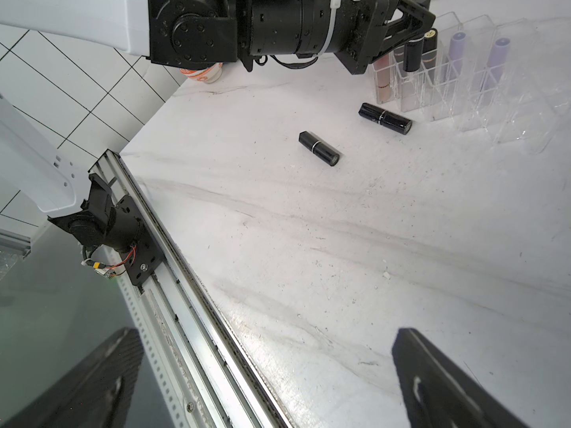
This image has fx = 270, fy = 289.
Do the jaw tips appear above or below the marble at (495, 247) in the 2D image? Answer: below
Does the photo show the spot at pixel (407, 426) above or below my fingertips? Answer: below
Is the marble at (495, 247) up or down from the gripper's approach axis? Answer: down
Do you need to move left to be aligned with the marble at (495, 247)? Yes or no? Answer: no
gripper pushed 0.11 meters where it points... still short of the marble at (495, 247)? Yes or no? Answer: yes
